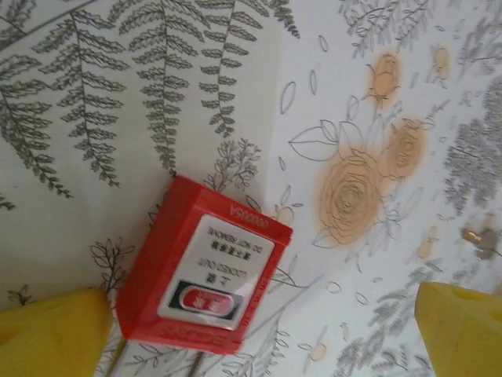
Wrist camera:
> A person stands opposite the camera, facing it. Is 'reach right from the key at (480,239)' the right advice for getting the red padlock at (205,271)?
[a] no
[b] yes
b
> From the camera's view, is it untrue that the red padlock at (205,271) is not to the left of the key at (480,239)?
[a] yes
[b] no
a
